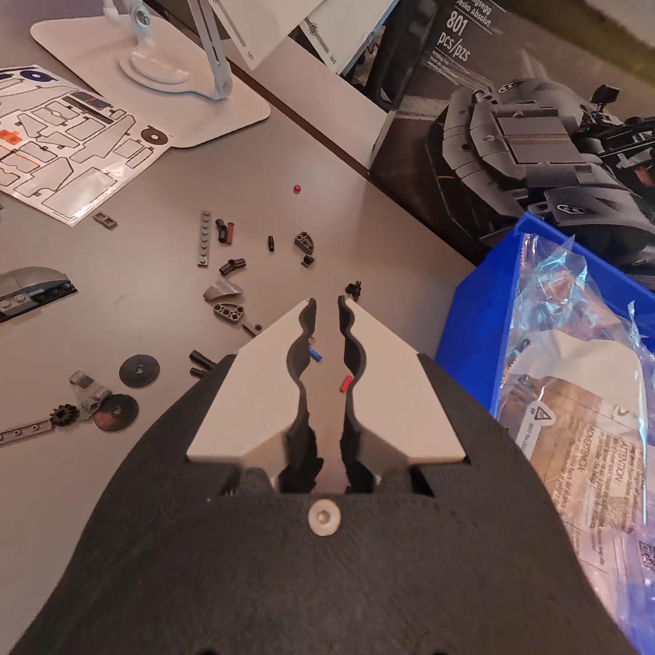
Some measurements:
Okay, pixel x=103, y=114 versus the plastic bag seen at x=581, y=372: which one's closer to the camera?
Pretty sure it's the plastic bag seen at x=581, y=372.
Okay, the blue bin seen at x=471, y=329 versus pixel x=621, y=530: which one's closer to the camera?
Pretty sure it's pixel x=621, y=530.
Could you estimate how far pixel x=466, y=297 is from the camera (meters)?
0.286 meters.
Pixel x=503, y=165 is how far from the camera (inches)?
11.0 inches or so.
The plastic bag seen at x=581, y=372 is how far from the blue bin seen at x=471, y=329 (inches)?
Close to 3.2 inches.
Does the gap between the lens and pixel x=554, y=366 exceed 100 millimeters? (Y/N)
Y
